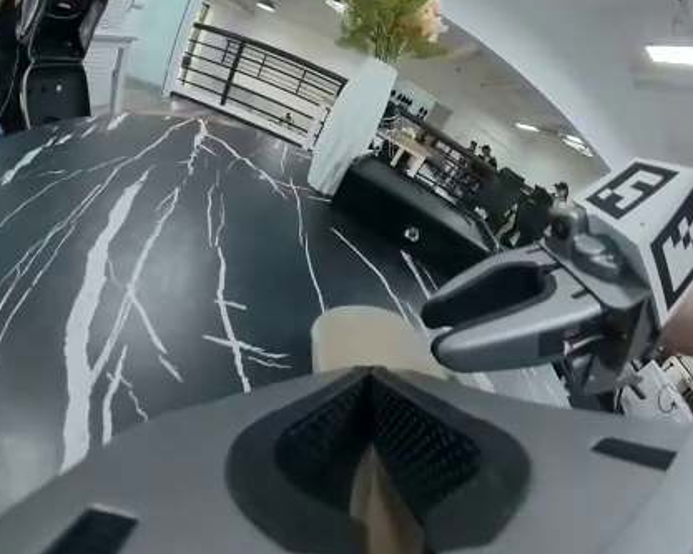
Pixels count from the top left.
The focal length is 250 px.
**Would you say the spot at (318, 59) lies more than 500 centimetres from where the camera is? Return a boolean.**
false

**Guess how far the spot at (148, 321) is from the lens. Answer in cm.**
Around 13.8 centimetres.

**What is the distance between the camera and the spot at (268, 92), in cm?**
Looks like 268.6 centimetres.

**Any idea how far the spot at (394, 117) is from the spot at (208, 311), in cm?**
Close to 214.7 centimetres.

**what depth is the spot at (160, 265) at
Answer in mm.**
Roughly 168 millimetres.

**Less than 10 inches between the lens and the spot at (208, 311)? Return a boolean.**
true

